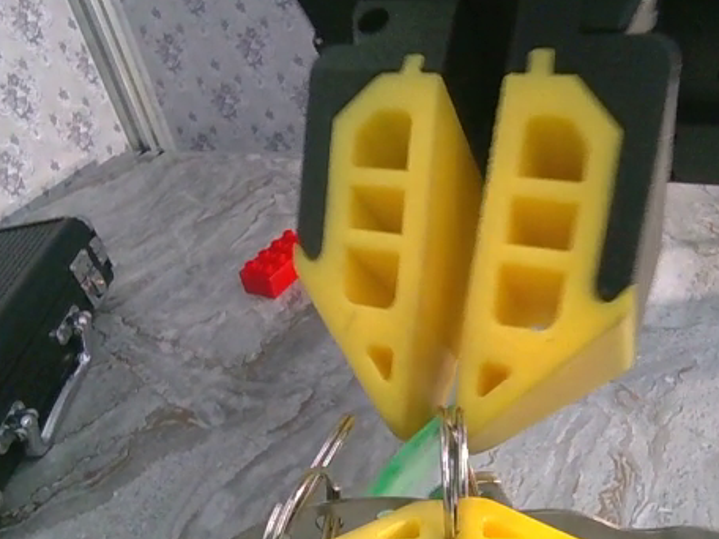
> How far are the tips of the gripper jaws from the black case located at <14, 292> (centimetres)?
around 41.2 cm
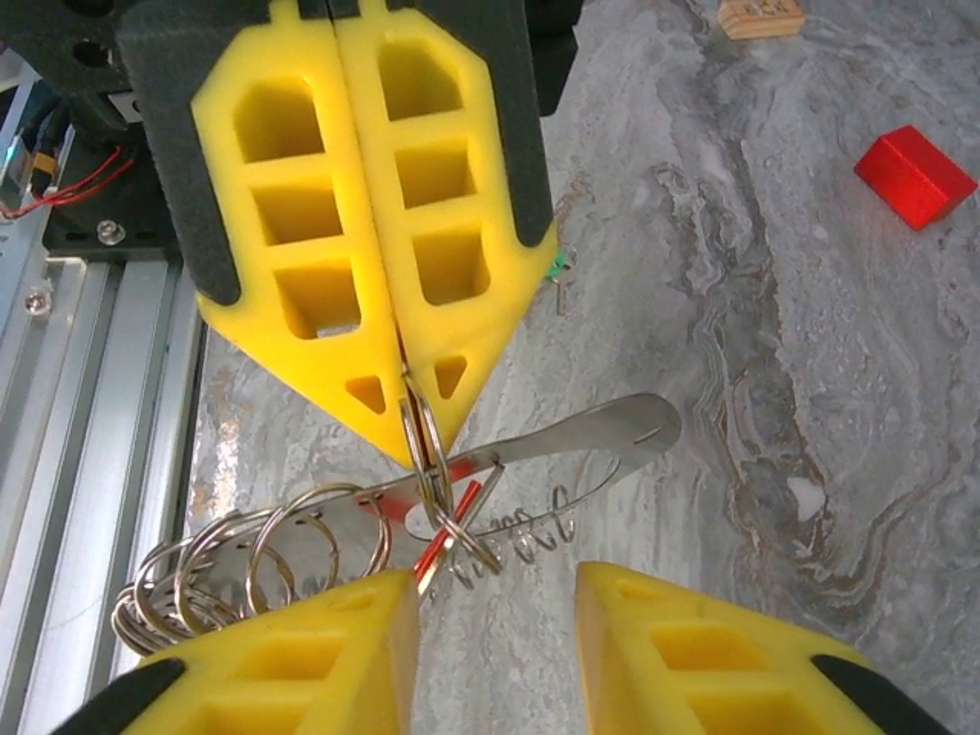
> How far are the tips of the gripper jaws from the metal strip located at <77, 646> (centimetres)?
around 23.2 cm
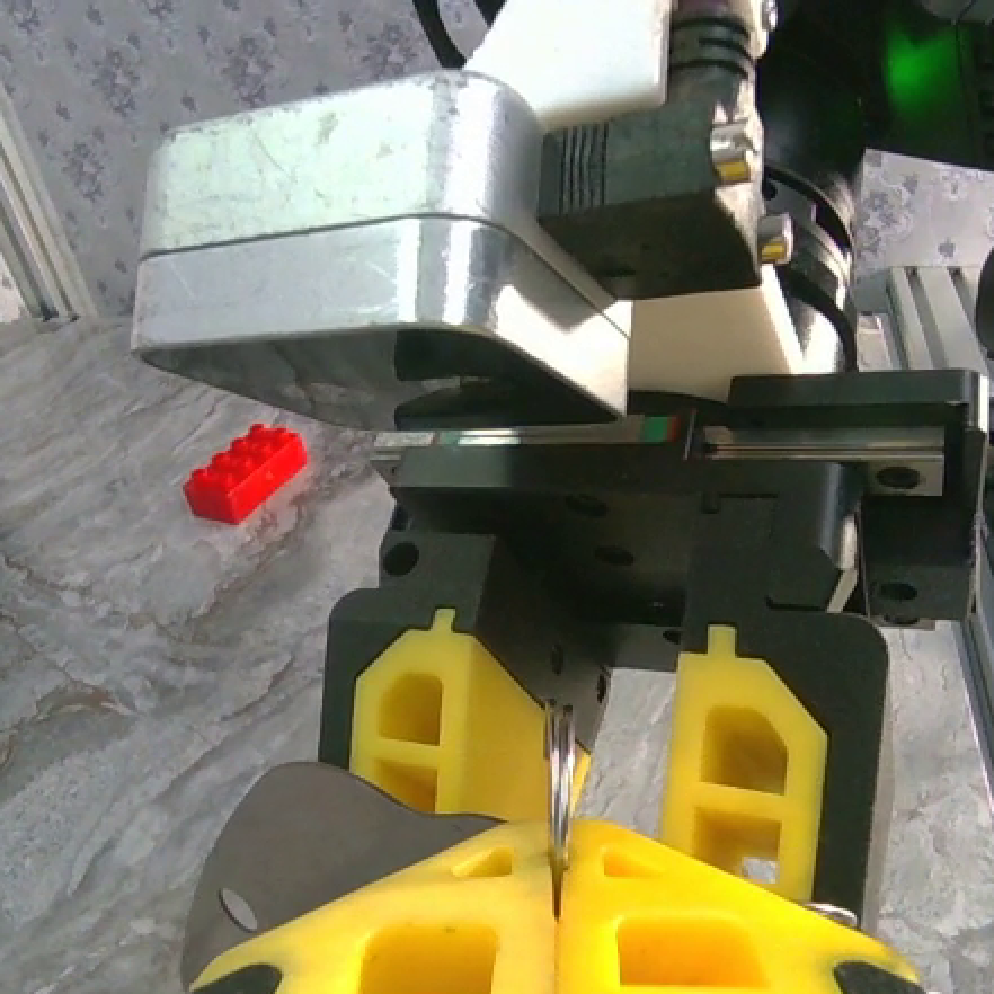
> How far are the tips of the gripper jaws from the red block (centimetres)?
around 41.7 cm
